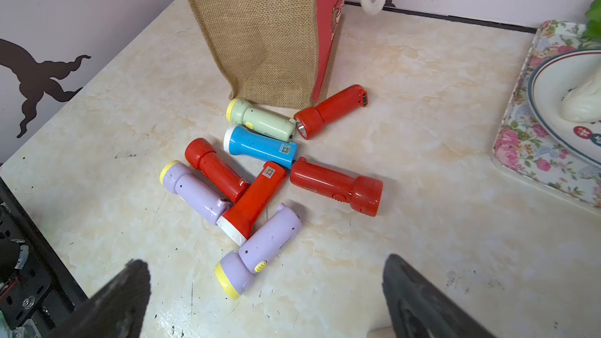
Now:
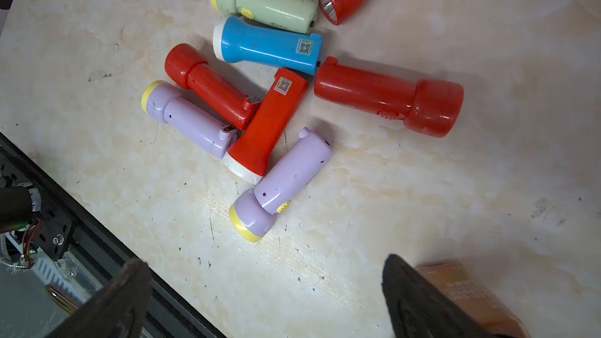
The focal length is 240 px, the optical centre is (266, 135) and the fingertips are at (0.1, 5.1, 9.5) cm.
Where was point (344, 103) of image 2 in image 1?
[309, 188]
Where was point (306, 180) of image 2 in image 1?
[281, 243]
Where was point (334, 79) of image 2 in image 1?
[303, 171]
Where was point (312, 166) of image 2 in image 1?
[285, 231]
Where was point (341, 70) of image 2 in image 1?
[308, 165]
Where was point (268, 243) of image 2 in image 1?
[243, 309]
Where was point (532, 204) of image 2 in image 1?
[445, 275]
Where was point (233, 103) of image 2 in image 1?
[231, 180]
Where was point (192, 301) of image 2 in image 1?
out of view
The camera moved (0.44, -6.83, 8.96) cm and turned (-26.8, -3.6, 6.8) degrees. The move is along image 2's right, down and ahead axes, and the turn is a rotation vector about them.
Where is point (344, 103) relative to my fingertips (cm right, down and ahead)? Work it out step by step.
In image 1: (309, 188)
Lens distortion: small, but non-square pixels can throw off triangulation
Depth: about 23.7 cm
Right of the camera: about 7.7 cm
Down from the camera: about -3.0 cm
Offset = (right, down, depth) - fingertips = (7.7, -3.0, 23.7) - (0.1, 5.1, 9.5) = (7.6, -8.1, 14.2) cm
Between the fingers? no
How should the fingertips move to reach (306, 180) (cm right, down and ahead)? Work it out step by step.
In image 1: (281, 243)
Lens distortion: small, but non-square pixels can throw off triangulation
Depth: about 23.7 cm
Right of the camera: about 4.0 cm
Down from the camera: about 4.1 cm
Offset = (right, down, depth) - fingertips = (4.0, 4.1, 23.7) - (0.1, 5.1, 9.5) = (3.9, -1.0, 14.2) cm
Between the fingers? no
